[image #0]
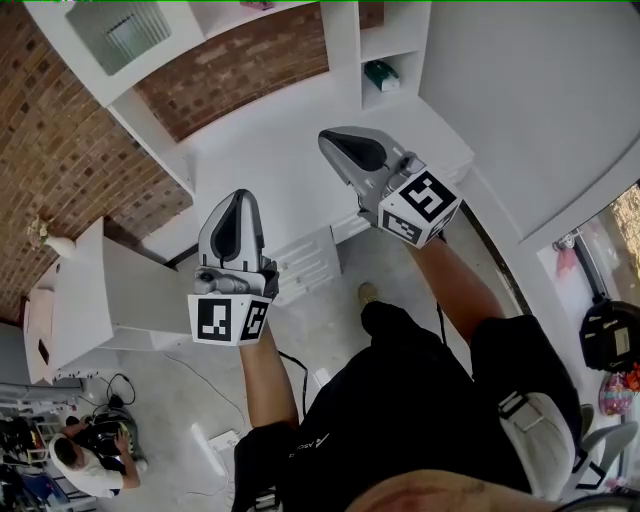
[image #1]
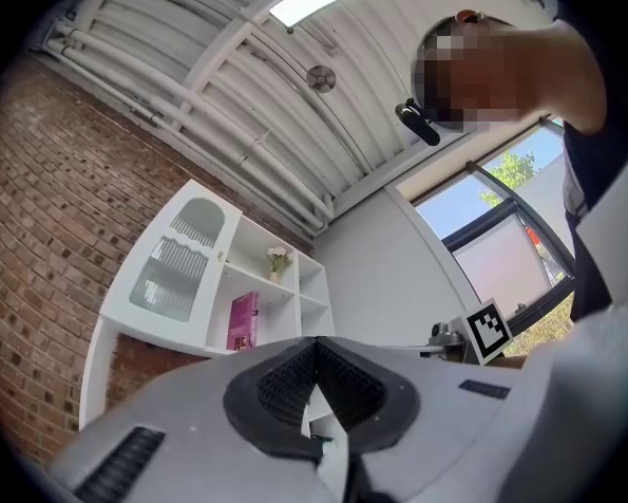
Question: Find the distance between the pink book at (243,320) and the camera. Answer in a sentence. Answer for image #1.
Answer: The depth is 0.584m.

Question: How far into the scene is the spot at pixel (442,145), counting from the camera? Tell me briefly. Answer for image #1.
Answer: Maybe 1.258m.

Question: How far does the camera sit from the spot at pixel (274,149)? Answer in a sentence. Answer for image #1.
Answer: I'd estimate 1.488m.

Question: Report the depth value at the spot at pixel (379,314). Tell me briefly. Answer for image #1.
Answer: Estimated at 1.121m.

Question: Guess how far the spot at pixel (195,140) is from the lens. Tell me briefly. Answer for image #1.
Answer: Looks like 0.982m.

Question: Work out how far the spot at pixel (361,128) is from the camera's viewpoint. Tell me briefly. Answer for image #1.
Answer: About 1.417m.

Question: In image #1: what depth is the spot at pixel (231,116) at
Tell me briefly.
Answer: About 1.141m from the camera.

